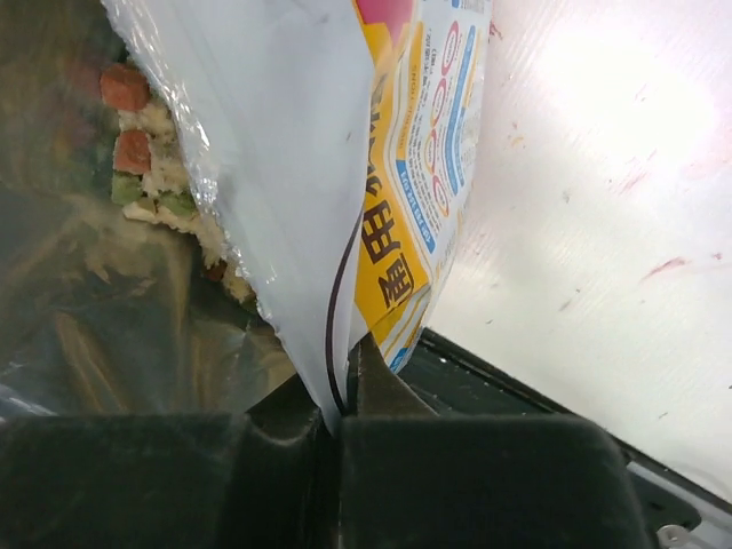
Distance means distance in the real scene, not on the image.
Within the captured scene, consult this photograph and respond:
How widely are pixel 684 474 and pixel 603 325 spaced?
0.180m

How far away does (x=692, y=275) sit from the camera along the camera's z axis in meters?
0.356

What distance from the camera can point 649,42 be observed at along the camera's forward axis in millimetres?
306

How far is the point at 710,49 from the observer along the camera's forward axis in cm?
30.1

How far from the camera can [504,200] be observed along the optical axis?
36.6 cm

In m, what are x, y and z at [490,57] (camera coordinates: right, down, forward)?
(0.089, -0.162, 0.330)

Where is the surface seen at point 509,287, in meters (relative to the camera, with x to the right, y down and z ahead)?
(0.122, 0.009, 0.391)

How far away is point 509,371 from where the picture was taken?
42.1 centimetres

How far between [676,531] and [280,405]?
0.534 m

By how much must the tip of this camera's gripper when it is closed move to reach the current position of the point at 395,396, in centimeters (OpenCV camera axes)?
(1.1, 0.4, -6.1)

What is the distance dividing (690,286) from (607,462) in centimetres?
40.8

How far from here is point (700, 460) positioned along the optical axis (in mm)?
414

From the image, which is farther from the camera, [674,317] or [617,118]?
[674,317]

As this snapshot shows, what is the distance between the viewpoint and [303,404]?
3.33 inches

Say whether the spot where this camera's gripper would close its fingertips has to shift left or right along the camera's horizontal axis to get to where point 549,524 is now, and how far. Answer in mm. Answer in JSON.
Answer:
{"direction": "right", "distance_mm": 18}

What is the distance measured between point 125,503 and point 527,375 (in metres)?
0.430

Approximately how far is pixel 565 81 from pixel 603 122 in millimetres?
42

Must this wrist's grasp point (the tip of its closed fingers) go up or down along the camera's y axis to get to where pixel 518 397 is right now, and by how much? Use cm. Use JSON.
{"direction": "down", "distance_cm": 9.6}

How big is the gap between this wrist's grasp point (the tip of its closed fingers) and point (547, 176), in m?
0.269

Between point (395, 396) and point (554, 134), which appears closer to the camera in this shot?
point (395, 396)

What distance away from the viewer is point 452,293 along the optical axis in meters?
0.405

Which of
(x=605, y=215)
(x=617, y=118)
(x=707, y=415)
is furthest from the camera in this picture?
(x=707, y=415)

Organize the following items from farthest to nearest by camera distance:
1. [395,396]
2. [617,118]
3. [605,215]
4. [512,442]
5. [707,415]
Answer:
[707,415], [605,215], [617,118], [395,396], [512,442]

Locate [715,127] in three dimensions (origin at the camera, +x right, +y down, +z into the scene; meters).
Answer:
(0.247, -0.107, 0.316)

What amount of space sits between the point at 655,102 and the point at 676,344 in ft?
0.660

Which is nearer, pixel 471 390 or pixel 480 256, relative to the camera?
pixel 480 256

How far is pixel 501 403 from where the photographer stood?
434mm
